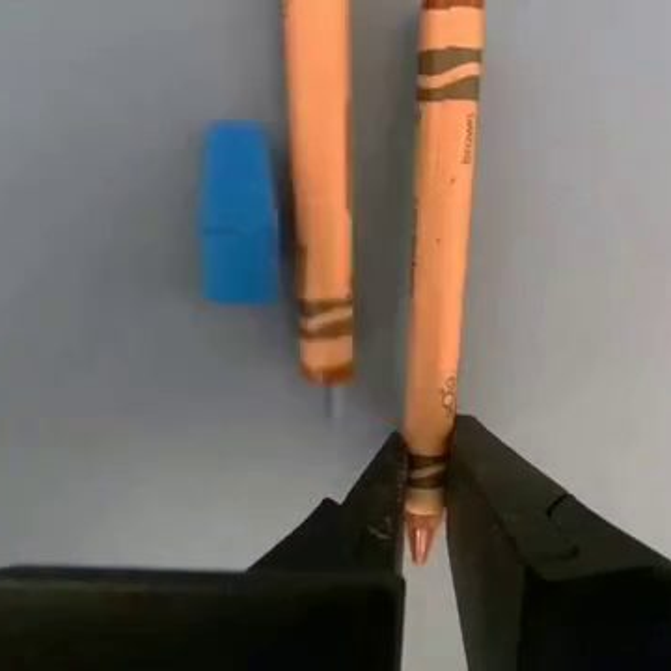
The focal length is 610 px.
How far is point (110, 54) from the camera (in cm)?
8.0
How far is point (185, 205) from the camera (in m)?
0.091
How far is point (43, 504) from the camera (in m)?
0.105
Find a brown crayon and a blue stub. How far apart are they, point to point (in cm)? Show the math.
Brown crayon: at (431, 356), depth ≈ 9.4 cm
Blue stub: at (239, 215), depth ≈ 8.8 cm
Gap in the image plane ≈ 3.6 cm
Depth gap = 9.4 − 8.8 = 0.6 cm
Total distance = √(gap in the image plane² + depth gap²) = √(3.6² + 0.6²) = 3.6 cm
